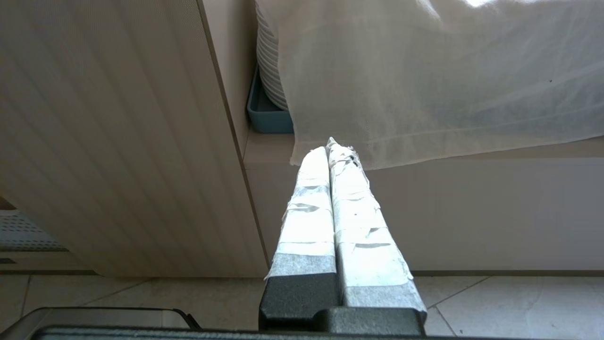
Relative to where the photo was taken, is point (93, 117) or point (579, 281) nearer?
point (93, 117)

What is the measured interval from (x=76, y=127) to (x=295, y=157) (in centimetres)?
28.2

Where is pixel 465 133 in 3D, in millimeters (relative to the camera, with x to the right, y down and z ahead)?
(235, -55, 435)

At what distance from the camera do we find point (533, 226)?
1.809 feet

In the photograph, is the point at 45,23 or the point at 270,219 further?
the point at 270,219

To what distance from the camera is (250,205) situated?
0.490m

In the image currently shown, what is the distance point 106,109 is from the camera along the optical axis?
0.353 m

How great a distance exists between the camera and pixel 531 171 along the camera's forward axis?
443 mm

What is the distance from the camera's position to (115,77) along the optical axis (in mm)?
321

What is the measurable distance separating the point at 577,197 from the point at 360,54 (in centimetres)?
43.6

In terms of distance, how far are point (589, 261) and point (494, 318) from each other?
0.235 metres

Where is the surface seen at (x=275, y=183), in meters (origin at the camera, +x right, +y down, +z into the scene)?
(-0.043, 0.017, 0.467)

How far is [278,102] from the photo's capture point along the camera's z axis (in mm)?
468

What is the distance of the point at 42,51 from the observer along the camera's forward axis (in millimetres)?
300

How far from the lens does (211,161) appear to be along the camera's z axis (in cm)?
41.7

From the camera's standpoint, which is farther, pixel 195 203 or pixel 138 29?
pixel 195 203

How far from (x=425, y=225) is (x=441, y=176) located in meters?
0.132

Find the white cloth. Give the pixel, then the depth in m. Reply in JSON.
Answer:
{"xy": [424, 76], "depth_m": 0.392}
